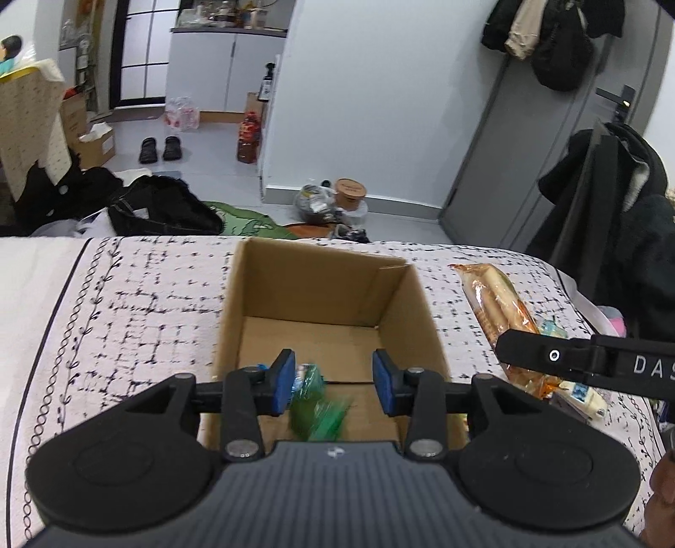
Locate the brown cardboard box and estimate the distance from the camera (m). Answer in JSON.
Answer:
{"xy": [312, 278], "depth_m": 0.285}

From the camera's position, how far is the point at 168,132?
1771 mm

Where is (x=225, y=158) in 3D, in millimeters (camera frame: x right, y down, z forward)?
(-606, -689, 1589)

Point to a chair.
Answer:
(612,219)

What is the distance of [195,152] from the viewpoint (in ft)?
5.220

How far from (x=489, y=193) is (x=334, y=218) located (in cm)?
70.3

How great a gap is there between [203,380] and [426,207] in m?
1.489

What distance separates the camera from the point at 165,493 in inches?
1.62

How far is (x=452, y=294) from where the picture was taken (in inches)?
15.95

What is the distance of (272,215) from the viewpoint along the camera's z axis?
1.278 meters

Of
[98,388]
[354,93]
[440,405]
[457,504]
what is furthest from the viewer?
[354,93]

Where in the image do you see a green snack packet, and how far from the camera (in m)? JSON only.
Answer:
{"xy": [319, 415], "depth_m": 0.225}

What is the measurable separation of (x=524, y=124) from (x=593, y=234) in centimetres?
87.0

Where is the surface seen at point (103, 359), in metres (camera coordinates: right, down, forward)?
(-0.221, 0.075, 0.234)

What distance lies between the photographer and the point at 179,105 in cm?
175.3

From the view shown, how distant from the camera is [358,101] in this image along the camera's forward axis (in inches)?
44.72

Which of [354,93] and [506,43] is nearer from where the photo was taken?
[506,43]

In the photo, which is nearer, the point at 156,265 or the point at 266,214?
the point at 156,265

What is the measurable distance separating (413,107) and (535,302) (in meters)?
1.078

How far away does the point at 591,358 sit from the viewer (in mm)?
77
